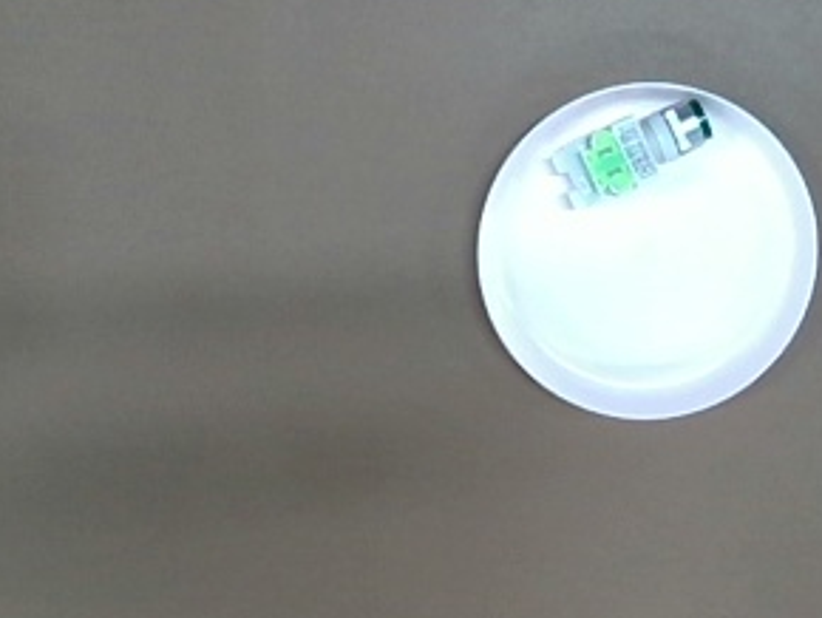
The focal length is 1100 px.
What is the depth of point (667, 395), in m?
0.61
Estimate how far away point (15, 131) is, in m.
0.61
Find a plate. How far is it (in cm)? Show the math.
Position in the image: (642, 290)
Edges: (477, 250), (814, 250)
Size in pixels = 814 − 477 = 337 px
Physical size ≈ 18.3 cm
Distance from the camera = focal length × physical size ÷ size in pixels = 1100 × 18.3 ÷ 337 = 59.7 cm
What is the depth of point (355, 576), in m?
0.64
